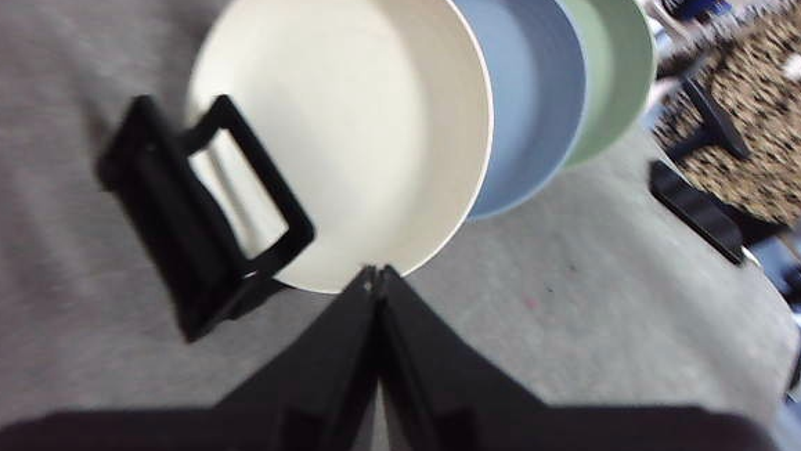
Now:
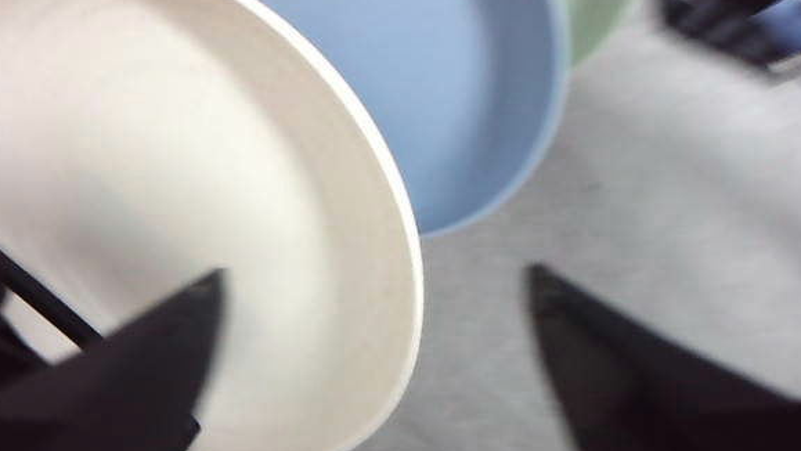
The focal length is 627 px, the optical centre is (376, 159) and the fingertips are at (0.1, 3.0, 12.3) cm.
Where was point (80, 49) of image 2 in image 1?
[314, 15]
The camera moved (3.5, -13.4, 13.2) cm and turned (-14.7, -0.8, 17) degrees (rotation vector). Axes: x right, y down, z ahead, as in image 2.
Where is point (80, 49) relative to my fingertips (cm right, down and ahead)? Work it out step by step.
Same point in image 1: (314, 15)
Lens distortion: small
With the camera's turn undone = (314, 15) rotated by (14.7, 0.8, -17) degrees = (249, -140)
Parallax in y = -140 - 49 = -189 px
Pixels from centre = -140 - 159 = -299 px
Depth = (focal length * move down - pixels from centre * move ahead) / parallax = (627 * (-13.4) - (-299) * 13.2) / (-189) = (-8401.8 - (-3946.8)) / (-189) = -4455 / (-189) = 23.6 cm
Right of the camera = (x - centre x) * depth / focal length = (80 - 376) * 23.6 / 627 = -11.1 cm
Down from the camera = (y - centre y) * depth / focal length = (49 - 159) * 23.6 / 627 = -4.1 cm
Offset = (right, down, depth) - fingertips = (-11.1, -4.1, 23.6) - (0.1, 3.0, 12.3) = (-11.2, -7.1, 11.3) cm
If I closed now, would that point be between the fingertips? no
